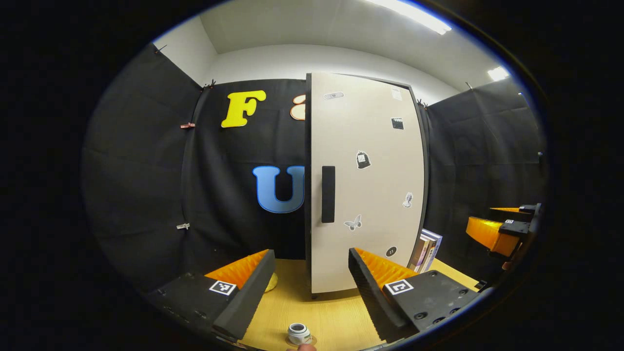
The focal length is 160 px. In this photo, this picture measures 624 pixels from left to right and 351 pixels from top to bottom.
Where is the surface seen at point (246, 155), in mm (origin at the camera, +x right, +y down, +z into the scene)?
(-387, -152, 888)

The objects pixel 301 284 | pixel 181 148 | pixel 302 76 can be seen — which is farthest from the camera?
pixel 302 76

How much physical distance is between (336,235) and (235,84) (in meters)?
1.300

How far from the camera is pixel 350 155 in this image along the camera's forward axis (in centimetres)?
36.7

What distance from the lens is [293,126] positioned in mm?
936

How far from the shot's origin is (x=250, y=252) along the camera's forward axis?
0.858 m

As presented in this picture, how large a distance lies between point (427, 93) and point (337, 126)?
1641 millimetres

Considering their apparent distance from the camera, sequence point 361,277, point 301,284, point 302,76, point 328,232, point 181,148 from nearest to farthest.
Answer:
1. point 361,277
2. point 328,232
3. point 301,284
4. point 181,148
5. point 302,76

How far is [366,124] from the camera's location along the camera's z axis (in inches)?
14.63

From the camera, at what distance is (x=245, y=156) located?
34.90 inches

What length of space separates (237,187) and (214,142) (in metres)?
0.382

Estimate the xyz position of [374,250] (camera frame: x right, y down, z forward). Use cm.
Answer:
(18.4, 23.7, 37.6)

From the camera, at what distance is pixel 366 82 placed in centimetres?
37.2

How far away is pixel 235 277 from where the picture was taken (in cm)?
9.2

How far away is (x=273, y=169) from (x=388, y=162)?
67.0 centimetres

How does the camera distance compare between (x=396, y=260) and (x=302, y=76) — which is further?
(x=302, y=76)

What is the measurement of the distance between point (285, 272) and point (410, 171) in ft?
2.605

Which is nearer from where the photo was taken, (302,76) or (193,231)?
(193,231)

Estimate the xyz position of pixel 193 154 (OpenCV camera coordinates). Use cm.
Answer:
(-77.2, -17.2, 81.3)

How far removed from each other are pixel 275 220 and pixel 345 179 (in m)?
0.652

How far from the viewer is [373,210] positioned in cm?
37.4

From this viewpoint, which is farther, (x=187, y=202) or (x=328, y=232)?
(x=187, y=202)

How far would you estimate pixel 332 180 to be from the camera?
1.161 feet
